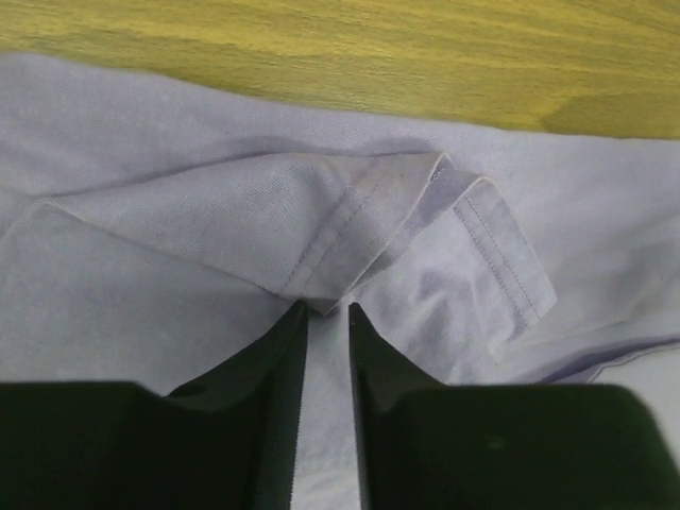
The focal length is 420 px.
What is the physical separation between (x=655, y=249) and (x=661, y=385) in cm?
10.0

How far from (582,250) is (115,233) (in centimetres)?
21.1

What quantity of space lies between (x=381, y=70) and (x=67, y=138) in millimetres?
103

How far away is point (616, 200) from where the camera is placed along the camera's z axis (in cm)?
21.2

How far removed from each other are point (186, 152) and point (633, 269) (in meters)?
0.245

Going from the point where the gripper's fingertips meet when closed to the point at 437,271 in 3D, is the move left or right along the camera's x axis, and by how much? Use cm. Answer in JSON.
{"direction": "right", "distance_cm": 4.5}

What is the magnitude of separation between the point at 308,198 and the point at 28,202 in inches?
2.99

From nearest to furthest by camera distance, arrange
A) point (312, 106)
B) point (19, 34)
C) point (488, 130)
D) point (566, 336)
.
point (19, 34), point (312, 106), point (488, 130), point (566, 336)

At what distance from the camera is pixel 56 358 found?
12.0 centimetres

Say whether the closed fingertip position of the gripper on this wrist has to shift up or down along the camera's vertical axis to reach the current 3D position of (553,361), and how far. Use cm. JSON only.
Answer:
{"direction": "down", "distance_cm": 3.9}

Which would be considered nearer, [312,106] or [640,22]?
[312,106]

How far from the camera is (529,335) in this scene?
0.211 meters

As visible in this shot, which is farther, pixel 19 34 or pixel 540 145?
pixel 540 145

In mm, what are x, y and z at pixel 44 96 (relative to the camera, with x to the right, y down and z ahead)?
(-76, -42, 104)

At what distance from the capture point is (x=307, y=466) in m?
0.168

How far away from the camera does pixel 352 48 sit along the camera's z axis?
14.4 centimetres

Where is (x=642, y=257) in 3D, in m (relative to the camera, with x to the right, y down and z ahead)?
(0.173, -0.002, 0.238)

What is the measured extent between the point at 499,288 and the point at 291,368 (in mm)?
119

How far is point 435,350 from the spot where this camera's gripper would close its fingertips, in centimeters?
5.1

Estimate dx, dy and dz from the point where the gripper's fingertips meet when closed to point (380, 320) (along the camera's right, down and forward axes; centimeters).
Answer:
(2.1, 0.7, 1.4)

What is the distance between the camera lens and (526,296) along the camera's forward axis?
0.606ft

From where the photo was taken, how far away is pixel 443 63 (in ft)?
0.524

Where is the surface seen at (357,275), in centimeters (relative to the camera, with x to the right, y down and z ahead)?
(0.5, 0.5, 13.7)

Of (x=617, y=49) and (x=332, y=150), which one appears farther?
(x=617, y=49)

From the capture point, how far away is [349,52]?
14.4cm

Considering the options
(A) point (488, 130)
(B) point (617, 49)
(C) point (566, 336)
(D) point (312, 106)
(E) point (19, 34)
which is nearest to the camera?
(E) point (19, 34)

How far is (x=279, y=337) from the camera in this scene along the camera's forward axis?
0.354 ft
